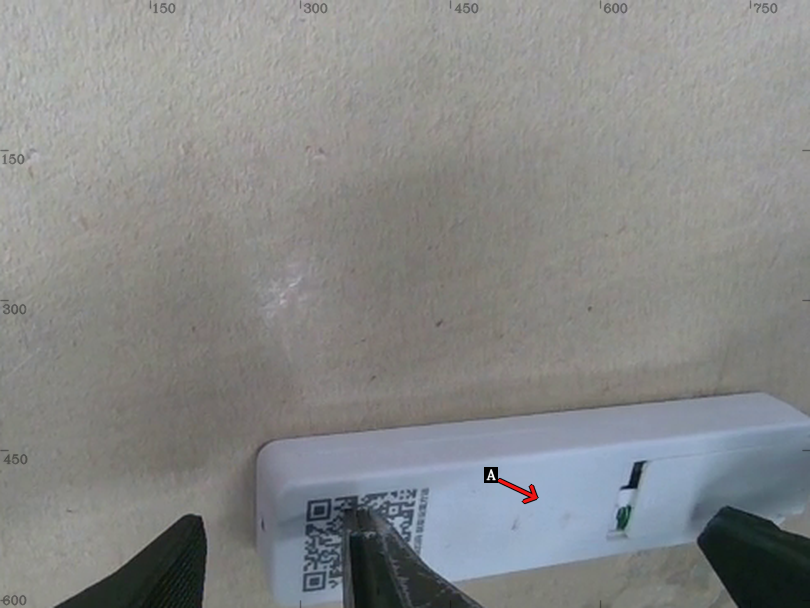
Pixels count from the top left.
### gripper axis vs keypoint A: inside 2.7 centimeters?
no

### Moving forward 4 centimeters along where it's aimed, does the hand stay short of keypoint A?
no

